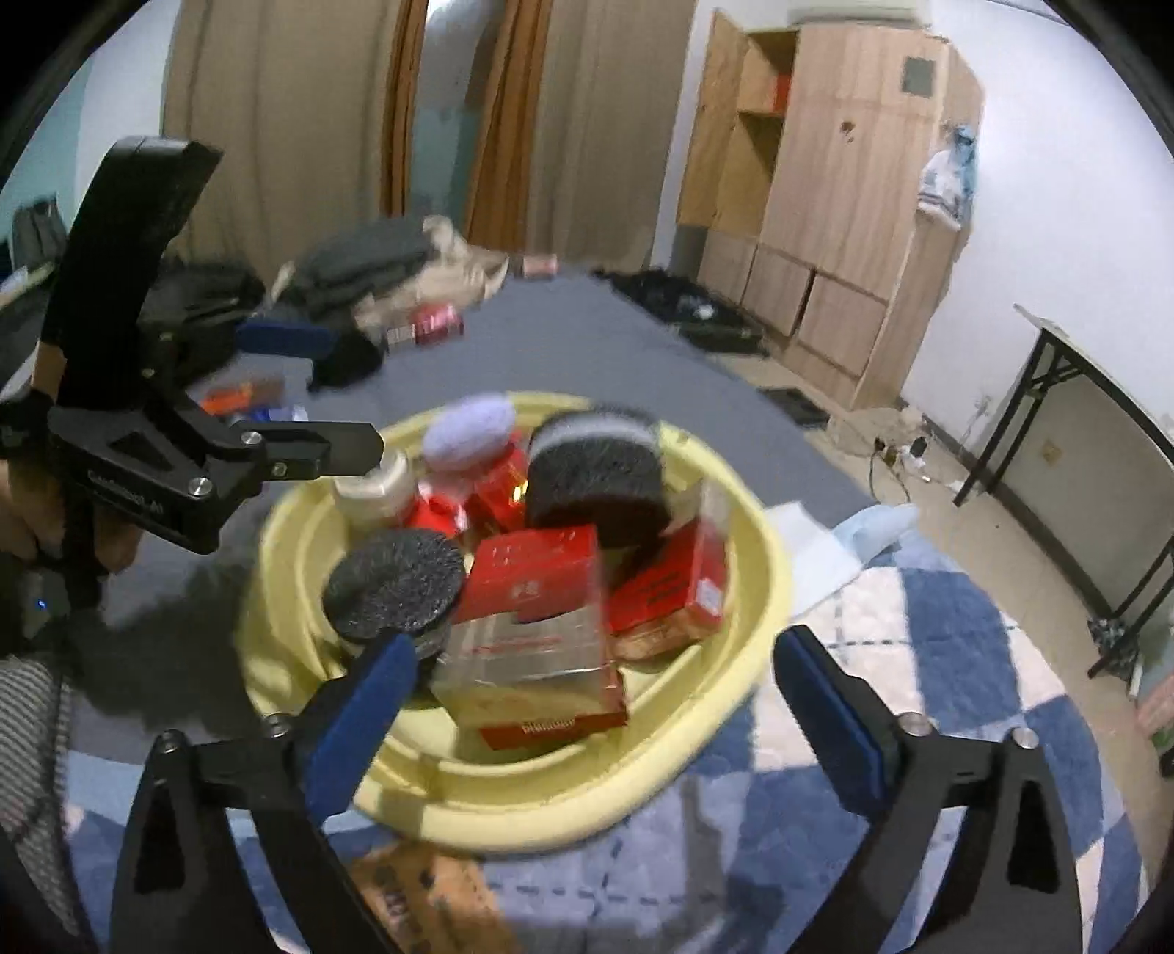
### Compared with panning right, does panning the camera left carry more or less chance of the foam disc blocking the middle of the view?
(A) more (B) less
(A)

### If the camera photo were rotated 180 degrees, which side of the banded cylinder near [597, 478] would the foam disc appear on: left or right?
(A) left (B) right
(B)

